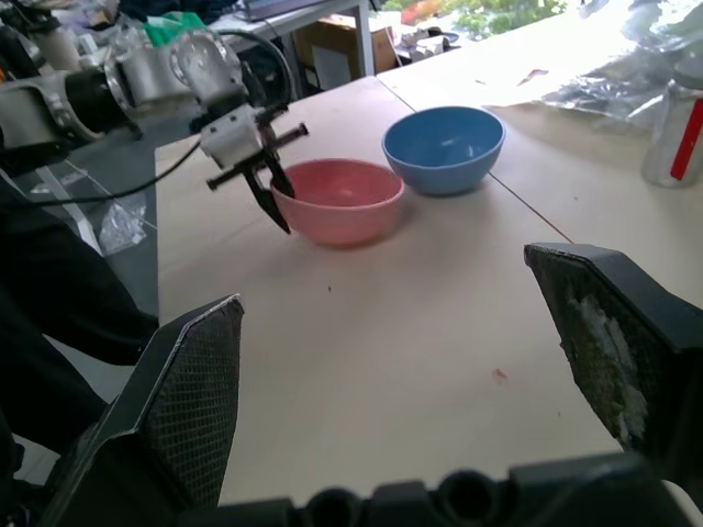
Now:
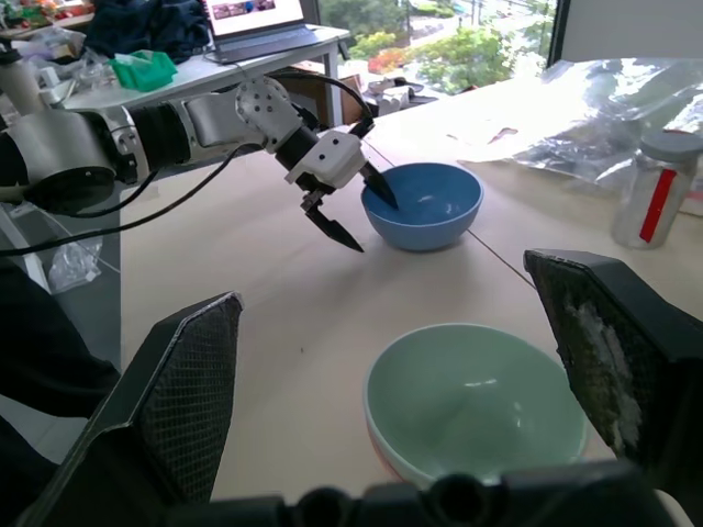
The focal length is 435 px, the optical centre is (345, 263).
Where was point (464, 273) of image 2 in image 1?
[483, 215]
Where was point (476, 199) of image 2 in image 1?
[497, 140]
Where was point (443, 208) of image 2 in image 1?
[464, 151]
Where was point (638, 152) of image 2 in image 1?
[671, 82]
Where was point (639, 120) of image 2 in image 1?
[682, 50]
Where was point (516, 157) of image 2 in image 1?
[545, 98]
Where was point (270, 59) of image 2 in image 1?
[299, 14]
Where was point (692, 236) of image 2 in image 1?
out of view
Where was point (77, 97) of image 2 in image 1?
hidden
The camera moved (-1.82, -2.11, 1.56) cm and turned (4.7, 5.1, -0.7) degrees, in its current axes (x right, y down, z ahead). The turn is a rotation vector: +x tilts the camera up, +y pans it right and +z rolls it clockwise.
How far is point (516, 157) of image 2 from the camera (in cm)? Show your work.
In image 1: (545, 98)
Lens distortion: small
Corrected for the turn = (545, 98) rotated by (-4.7, -5.1, 0.7) degrees = (497, 145)
Parallax in x = 497 − 516 = -19 px
Pixels from centre = 497 − 345 = 152 px
Depth = (focal length × move right − pixels from centre × move ahead) / parallax = (435 × (-1.82) − 152 × 1.56) / (-19) = (-791.7 − 237.12) / (-19) = -1028.82 / (-19) = 54.1 cm
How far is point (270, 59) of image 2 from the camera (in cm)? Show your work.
In image 1: (299, 14)
Lens distortion: small
Corrected for the turn = (299, 14) rotated by (-4.7, -5.1, 0.7) degrees = (265, 56)
Parallax in x = 265 − 270 = -5 px, too small to triangulate
Depth ≈ 131.5 cm
